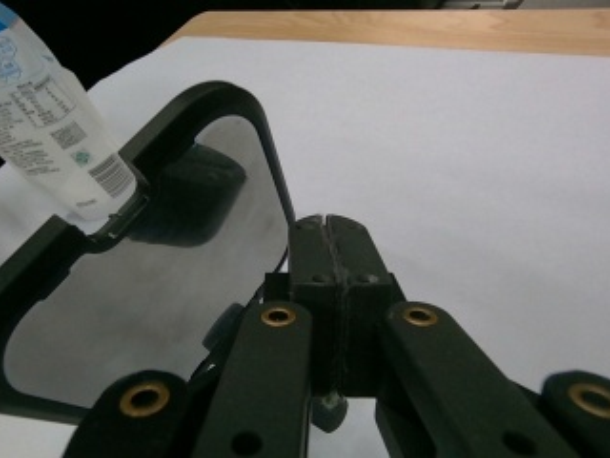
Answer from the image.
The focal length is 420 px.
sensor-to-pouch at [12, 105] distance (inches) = 10.9
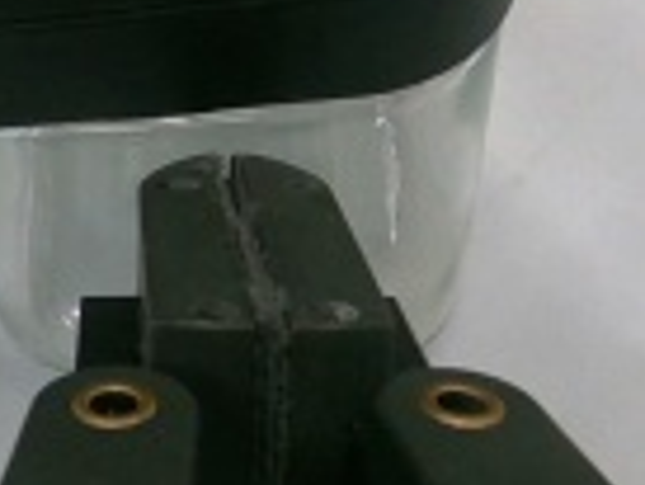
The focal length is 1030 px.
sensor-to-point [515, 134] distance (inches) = 7.1
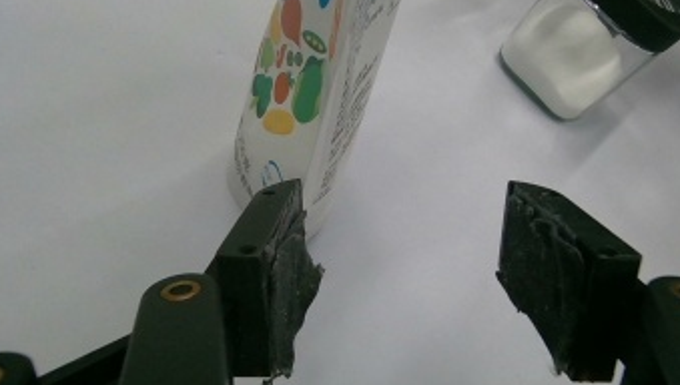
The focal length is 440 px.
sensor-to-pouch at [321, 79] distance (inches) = 4.9
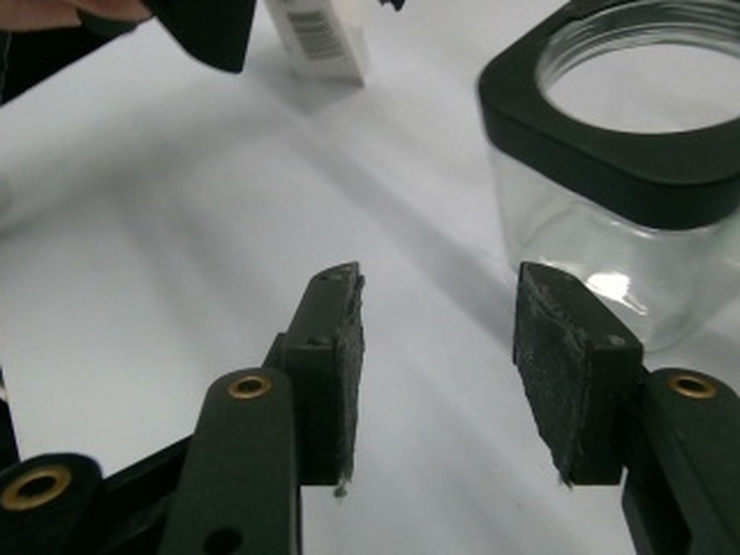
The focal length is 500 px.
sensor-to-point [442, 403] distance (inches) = 6.7
